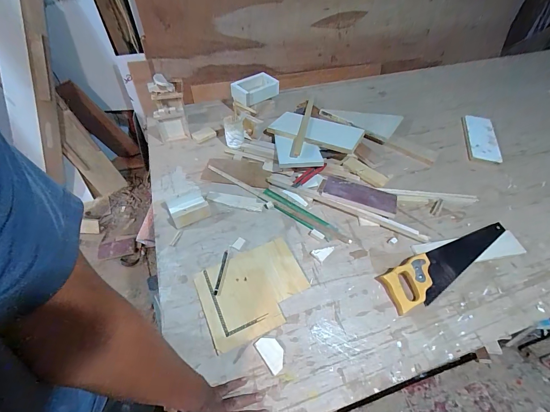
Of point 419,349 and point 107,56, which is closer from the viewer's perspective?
point 419,349

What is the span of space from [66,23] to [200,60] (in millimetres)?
813

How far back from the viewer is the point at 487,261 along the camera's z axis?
71.6cm

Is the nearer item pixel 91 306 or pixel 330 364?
pixel 91 306

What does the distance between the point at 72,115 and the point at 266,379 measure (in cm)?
189.0

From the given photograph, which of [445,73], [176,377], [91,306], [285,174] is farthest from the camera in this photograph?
[445,73]

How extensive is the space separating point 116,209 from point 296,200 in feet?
4.668

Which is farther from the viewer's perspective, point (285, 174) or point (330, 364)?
point (285, 174)

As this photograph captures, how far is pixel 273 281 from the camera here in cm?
67.5

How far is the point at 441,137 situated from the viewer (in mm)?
1014

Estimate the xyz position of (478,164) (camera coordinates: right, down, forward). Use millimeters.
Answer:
(705, -143, 948)

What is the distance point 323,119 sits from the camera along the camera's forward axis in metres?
1.071

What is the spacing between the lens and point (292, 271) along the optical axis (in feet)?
2.266

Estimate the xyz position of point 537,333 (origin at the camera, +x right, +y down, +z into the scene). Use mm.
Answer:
(1207, 587, 1259)

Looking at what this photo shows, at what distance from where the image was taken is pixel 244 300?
644mm

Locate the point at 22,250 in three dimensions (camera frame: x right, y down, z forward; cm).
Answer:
(-18.5, 3.3, 20.0)

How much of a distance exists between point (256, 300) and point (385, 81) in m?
1.159

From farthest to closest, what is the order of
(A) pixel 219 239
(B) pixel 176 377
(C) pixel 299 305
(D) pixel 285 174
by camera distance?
(D) pixel 285 174
(A) pixel 219 239
(C) pixel 299 305
(B) pixel 176 377

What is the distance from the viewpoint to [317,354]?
22.70 inches

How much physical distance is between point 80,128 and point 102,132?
291 mm

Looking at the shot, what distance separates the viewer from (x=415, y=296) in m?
0.646

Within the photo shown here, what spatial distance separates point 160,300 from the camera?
652 millimetres

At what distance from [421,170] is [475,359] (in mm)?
825
